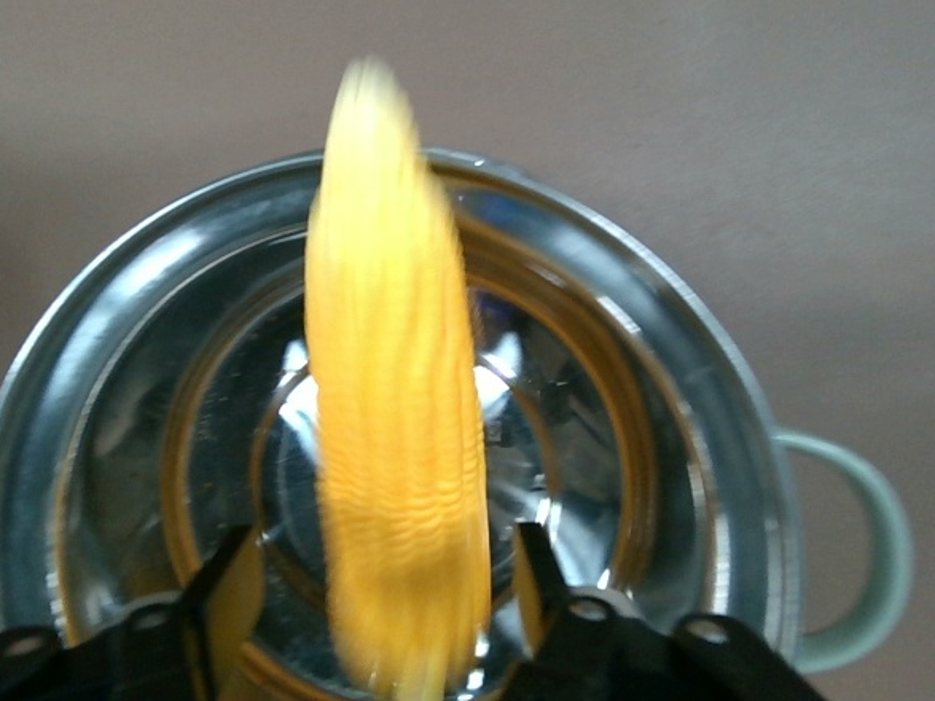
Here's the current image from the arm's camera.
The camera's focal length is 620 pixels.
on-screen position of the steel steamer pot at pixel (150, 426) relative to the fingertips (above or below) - above
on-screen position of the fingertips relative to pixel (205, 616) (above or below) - above
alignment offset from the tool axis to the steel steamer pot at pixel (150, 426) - 0.080 meters to the left, then 0.021 meters up
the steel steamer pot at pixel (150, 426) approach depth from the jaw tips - 0.041 meters
